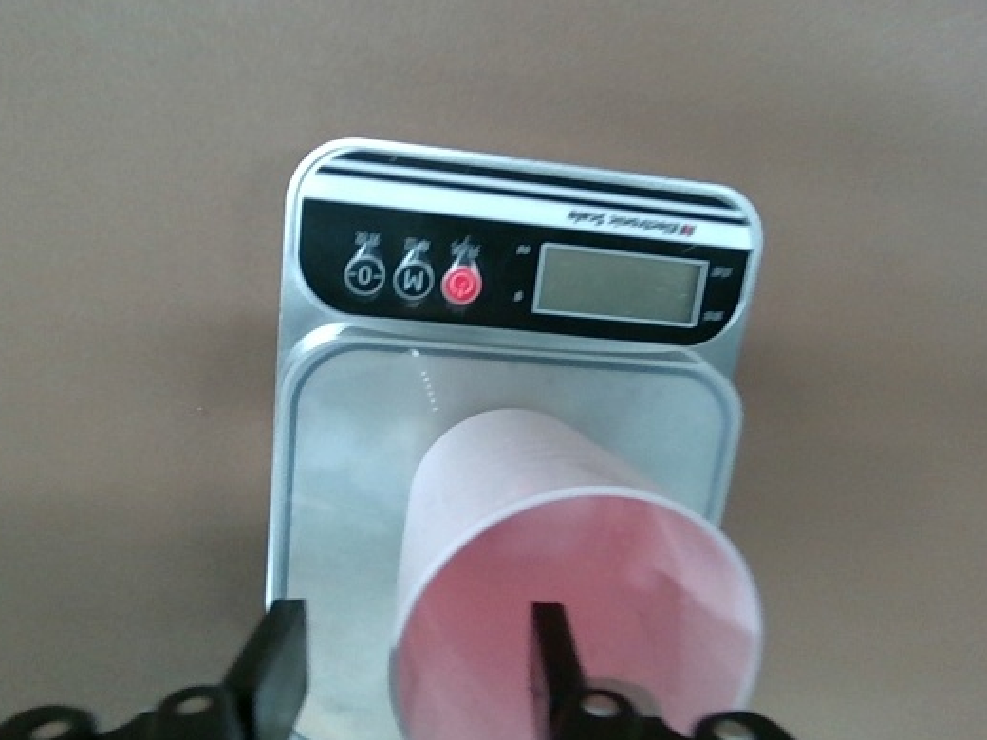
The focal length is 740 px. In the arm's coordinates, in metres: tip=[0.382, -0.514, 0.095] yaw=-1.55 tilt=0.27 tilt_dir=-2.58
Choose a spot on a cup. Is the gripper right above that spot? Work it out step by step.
Cup: pixel (610, 566)
Going straight down, the gripper lands at: (417, 643)
Error right in the image ≈ 0.063 m
Error up in the image ≈ -0.018 m, ignoring height (the point only appears above the landing spot because of the viewpoint)
Image right, in the arm's axes = (cos(yaw), sin(yaw)) = (cos(-1.55), sin(-1.55)) = (0.021, -1.000)
Image up, in the arm's axes = (-sin(yaw), cos(yaw)) = (1.000, 0.021)
Move = error right × image right + error up × image up = 0.063 × (0.021, -1.000) + (-0.018) × (1.000, 0.021) = (-0.017, -0.063) m
Goal = tip + move = (0.382, -0.514) + (-0.017, -0.063) = (0.365, -0.577) m
Length of the move = √((-0.017)² + (-0.063)²) = 0.065 m
Lined up (within 0.02 m)? 0.065 ≥ 0.02, so no
